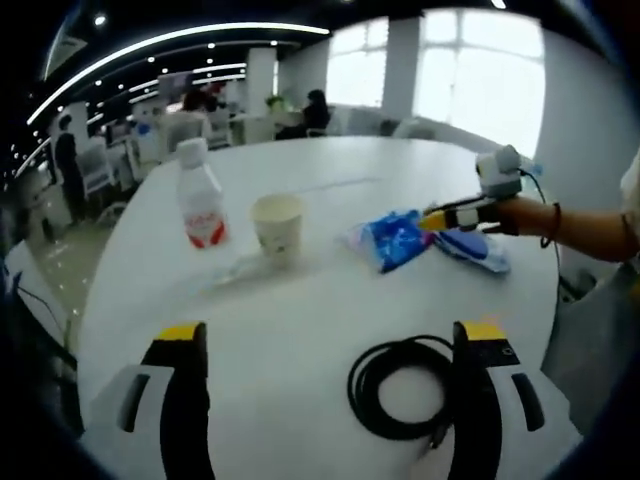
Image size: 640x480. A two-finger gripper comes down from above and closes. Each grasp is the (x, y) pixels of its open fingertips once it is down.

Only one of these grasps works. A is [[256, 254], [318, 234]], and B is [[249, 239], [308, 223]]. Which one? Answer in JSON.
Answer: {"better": "B", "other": "slips"}

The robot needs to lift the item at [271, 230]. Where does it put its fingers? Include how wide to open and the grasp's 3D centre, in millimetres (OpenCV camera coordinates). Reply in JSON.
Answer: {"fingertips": [[244, 231], [311, 225]], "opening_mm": 89, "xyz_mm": [-66, -8, 273]}

